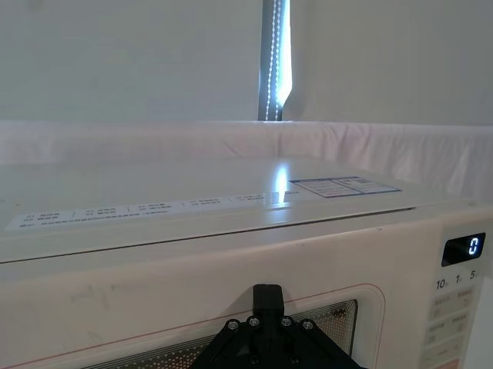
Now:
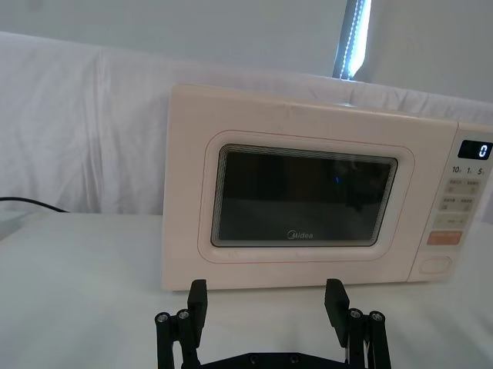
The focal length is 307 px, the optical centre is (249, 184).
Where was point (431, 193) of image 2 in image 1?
[411, 328]
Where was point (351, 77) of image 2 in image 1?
[280, 108]
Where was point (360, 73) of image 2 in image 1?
[290, 102]
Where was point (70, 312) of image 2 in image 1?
out of view
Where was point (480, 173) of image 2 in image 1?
[473, 277]
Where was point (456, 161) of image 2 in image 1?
[440, 273]
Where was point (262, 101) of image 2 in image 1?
[26, 296]
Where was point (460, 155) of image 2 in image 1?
[444, 263]
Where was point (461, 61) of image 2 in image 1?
[396, 79]
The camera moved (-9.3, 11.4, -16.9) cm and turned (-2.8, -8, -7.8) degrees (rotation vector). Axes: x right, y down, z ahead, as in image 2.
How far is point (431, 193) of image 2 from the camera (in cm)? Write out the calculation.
Same point in image 1: (411, 328)
Lens distortion: small
With the camera's turn undone = (411, 328) rotated by (2.8, 8, 7.8) degrees = (443, 346)
Shift in y = 346 − 193 = 153 px
Pixels from centre = 346 − 184 = 162 px
Depth = (focal length × move down − pixels from centre × move ahead) ÷ shift = (307 × 11.4 − 162 × (-16.9)) ÷ 153 = (3499.8 − (-2737.8)) ÷ 153 = 6237.6 ÷ 153 = 40.8 cm
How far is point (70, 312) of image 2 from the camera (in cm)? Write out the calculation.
Same point in image 1: out of view, so can't triangulate
Depth by eye ≈ 33.2 cm
